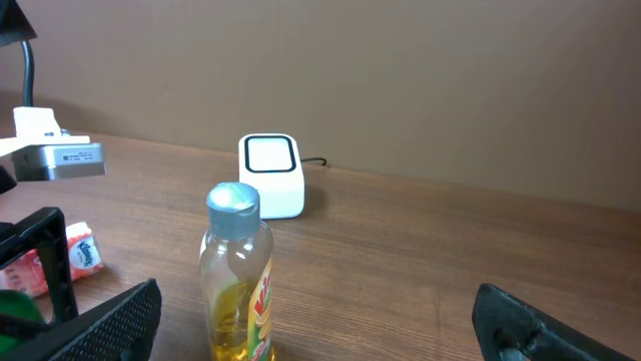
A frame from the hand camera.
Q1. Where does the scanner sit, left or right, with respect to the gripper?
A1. left

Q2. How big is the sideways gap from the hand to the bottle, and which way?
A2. left by 1.9 inches

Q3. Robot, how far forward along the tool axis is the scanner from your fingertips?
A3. 13.5 inches

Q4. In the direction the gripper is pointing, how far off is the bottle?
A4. 3.2 inches

